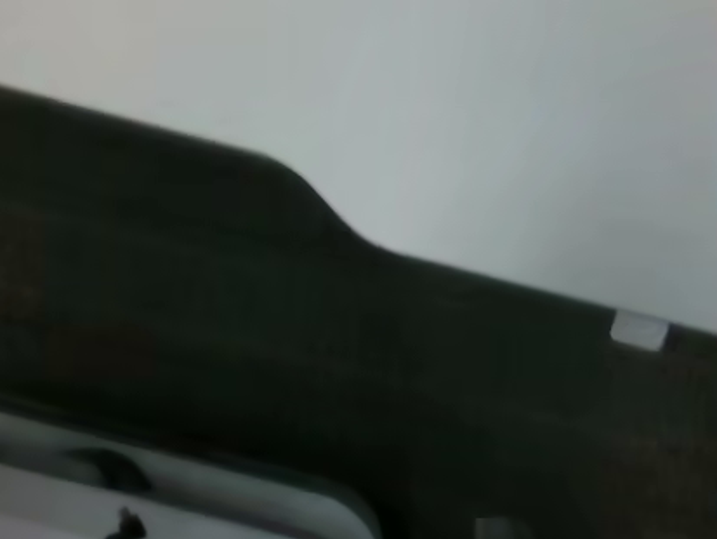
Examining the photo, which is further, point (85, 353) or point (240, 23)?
point (85, 353)

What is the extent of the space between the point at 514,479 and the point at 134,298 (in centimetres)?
49.0

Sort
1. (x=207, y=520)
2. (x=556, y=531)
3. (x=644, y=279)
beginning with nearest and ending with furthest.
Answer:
(x=644, y=279) → (x=207, y=520) → (x=556, y=531)

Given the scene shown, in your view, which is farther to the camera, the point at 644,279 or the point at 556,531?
the point at 556,531

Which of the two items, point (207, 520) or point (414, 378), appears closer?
point (207, 520)

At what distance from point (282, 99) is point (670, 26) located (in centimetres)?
15.8

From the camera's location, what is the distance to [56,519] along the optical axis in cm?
67.6

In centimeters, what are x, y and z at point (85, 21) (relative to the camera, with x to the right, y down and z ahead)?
(-11.1, -10.0, 43.6)

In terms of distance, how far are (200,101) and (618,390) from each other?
87.2cm

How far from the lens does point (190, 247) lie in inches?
48.79

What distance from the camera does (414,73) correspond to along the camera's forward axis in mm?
430

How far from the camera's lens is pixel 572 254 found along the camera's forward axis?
1.397ft

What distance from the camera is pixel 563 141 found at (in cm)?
42.7

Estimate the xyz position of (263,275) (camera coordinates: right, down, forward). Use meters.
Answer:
(-0.112, 0.007, 1.233)

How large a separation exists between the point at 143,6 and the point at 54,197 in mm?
858

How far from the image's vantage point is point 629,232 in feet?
1.40

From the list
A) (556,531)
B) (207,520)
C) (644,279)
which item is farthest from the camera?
(556,531)

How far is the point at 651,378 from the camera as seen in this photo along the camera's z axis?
47.13 inches

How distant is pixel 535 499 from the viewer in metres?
1.21

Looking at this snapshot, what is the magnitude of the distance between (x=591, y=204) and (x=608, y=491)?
844 millimetres

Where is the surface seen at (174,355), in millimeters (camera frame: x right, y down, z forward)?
(-216, 101, 1239)

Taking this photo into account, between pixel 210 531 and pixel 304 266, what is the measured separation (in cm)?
57.4

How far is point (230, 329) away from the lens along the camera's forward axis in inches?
48.61
